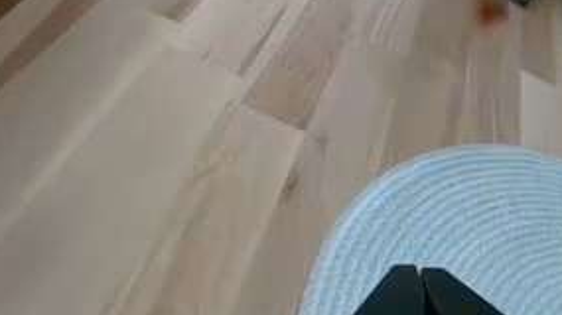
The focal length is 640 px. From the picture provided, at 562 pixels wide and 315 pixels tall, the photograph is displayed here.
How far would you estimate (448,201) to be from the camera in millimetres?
340

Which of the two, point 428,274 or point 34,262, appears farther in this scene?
point 34,262

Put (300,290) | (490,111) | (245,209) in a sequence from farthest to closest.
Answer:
(490,111), (245,209), (300,290)

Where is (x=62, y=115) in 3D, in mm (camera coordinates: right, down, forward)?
(-97, -19, 307)

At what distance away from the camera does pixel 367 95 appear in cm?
38.9

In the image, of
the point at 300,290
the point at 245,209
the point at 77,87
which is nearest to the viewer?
the point at 300,290

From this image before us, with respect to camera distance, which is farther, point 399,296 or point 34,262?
point 34,262

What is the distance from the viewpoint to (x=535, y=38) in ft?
1.71

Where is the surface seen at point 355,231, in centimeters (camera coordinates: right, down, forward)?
(3.7, 3.6, 30.6)

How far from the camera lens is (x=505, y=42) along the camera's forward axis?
497 mm

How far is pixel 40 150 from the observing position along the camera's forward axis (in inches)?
11.36

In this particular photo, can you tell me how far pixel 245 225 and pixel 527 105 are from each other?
252 millimetres

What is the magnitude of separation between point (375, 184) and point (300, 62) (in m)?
0.10

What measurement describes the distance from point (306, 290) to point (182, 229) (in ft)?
0.19

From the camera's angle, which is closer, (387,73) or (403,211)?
(403,211)

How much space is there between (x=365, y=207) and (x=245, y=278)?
0.08m

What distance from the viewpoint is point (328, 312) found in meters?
0.27

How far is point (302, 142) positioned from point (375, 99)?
0.07 m

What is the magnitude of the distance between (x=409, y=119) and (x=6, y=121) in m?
0.22

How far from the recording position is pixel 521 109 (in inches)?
17.09

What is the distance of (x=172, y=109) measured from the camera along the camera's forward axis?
331 mm

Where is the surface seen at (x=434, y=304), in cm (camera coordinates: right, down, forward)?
(2.1, 2.0, 8.6)

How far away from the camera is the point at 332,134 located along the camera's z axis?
1.158 feet
